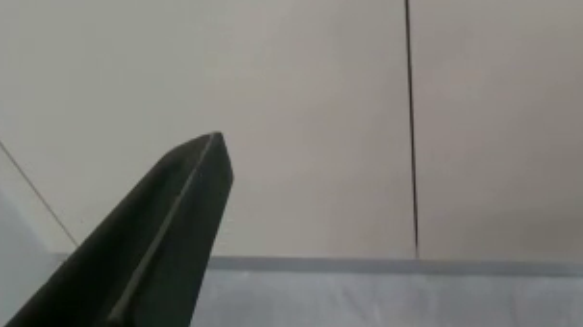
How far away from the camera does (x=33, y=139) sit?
60.4cm

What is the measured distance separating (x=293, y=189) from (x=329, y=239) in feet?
0.283

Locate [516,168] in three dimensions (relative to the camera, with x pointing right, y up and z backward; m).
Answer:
(0.204, -0.004, -0.554)

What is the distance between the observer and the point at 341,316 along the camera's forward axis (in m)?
0.759

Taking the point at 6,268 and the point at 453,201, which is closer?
the point at 453,201

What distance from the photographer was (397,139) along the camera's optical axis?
0.547 metres

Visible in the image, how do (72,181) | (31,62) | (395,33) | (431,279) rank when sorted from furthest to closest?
(431,279) > (72,181) > (31,62) > (395,33)

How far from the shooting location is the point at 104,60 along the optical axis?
524mm

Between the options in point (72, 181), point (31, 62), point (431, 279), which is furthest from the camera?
point (431, 279)

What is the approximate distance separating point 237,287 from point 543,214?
0.387 meters

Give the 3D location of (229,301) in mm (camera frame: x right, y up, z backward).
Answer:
(-72, -166, -792)

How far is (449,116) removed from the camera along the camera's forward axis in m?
0.518

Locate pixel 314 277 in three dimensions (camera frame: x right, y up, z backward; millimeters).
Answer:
(30, -142, -799)

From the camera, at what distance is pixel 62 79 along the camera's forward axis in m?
0.546

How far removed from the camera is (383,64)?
0.488 metres

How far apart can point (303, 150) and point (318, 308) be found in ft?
0.890

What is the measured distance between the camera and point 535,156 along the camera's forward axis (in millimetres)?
540

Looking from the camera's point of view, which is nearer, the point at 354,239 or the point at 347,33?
the point at 347,33

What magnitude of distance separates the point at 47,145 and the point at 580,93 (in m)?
0.461

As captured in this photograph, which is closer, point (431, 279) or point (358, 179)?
point (358, 179)

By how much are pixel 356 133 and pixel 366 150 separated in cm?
2.2

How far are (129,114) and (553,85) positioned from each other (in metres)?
0.349

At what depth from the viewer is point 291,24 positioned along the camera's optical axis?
47.2cm
